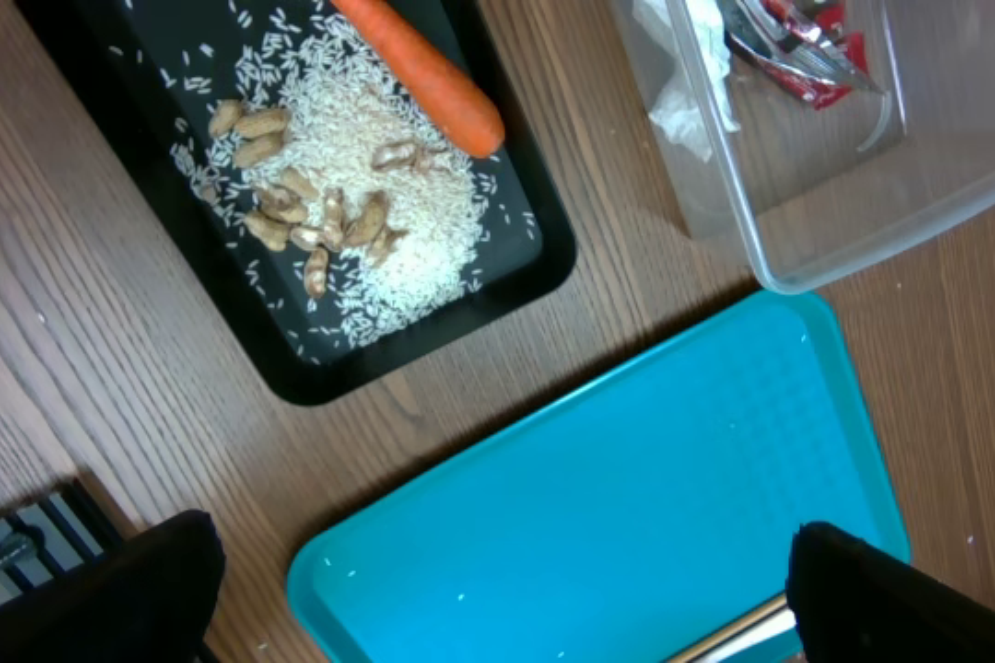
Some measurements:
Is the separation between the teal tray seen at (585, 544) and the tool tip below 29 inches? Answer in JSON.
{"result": true}

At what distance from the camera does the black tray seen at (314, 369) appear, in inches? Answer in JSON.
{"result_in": 14.2}

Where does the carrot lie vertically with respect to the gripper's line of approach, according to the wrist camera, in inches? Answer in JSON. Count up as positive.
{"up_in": 1.7}

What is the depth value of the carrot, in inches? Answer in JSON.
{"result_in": 12.2}

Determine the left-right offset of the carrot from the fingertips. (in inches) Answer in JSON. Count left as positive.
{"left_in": 1.1}

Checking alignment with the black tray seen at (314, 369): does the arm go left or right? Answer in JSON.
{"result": "left"}

